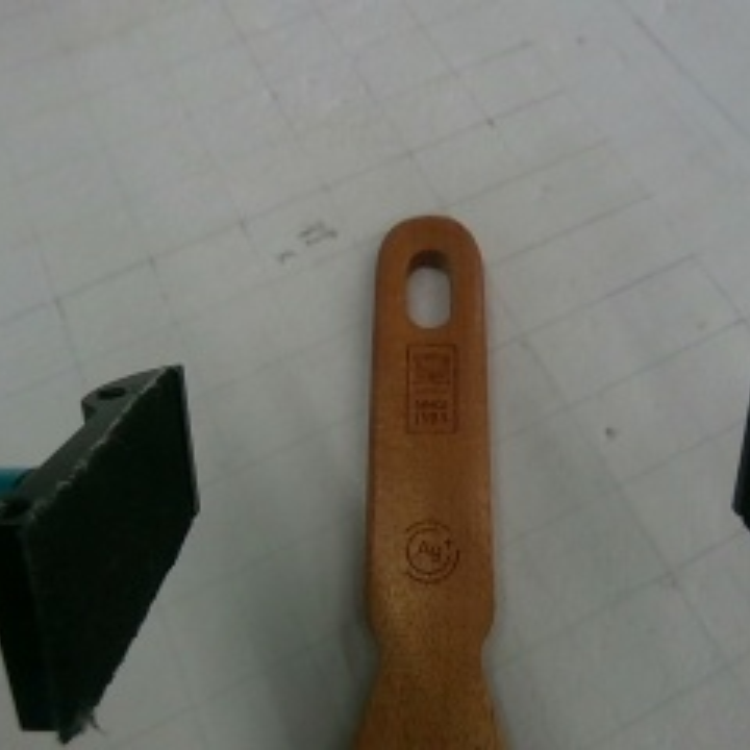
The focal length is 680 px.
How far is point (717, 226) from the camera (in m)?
0.166
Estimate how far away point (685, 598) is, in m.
0.134
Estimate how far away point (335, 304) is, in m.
0.160
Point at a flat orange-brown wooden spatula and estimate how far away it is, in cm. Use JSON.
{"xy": [429, 517], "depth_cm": 13.2}
